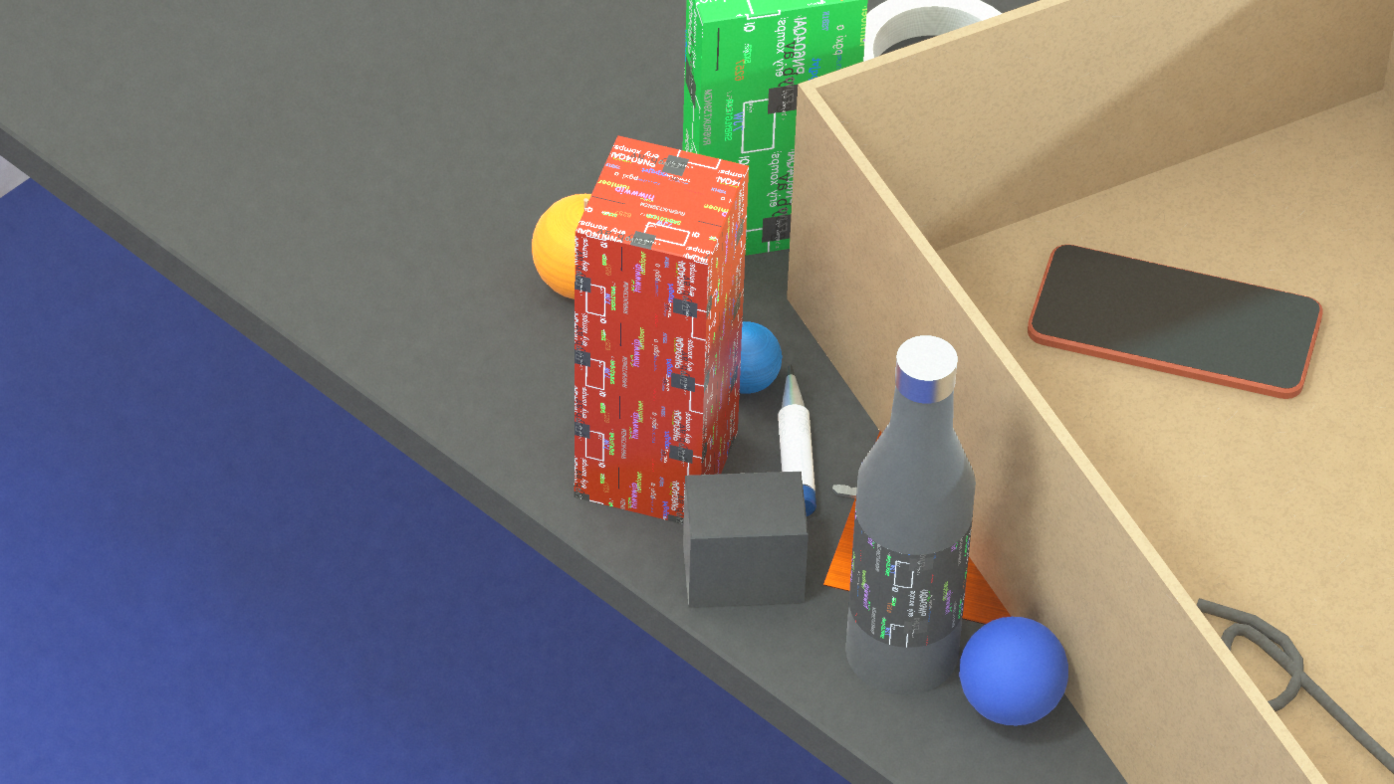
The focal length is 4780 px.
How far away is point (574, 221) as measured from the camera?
2.658 m

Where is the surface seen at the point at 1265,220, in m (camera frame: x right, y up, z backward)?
(0.326, 0.099, -2.742)

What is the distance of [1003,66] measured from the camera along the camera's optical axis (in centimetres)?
263.1

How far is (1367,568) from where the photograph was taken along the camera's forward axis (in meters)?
2.570

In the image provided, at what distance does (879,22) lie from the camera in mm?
2813

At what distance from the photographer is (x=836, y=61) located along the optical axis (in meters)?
2.618

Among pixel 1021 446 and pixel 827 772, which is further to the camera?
pixel 827 772

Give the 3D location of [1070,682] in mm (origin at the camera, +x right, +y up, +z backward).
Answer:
(196, -152, -2499)

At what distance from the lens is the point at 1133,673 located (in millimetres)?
2418

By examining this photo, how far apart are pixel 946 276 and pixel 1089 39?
0.237m

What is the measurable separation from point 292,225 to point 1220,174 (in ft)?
1.759

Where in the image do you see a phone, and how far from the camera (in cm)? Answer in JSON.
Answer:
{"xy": [1176, 320], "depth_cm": 267.7}

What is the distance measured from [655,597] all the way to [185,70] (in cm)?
48.4

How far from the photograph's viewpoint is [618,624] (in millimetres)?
3313

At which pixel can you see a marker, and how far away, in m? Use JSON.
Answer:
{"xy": [797, 439], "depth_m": 2.604}

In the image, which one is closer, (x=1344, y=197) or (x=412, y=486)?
(x=1344, y=197)

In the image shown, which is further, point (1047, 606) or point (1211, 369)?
point (1211, 369)

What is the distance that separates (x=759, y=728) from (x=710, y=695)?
4.3cm

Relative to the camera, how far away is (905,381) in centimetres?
235.5
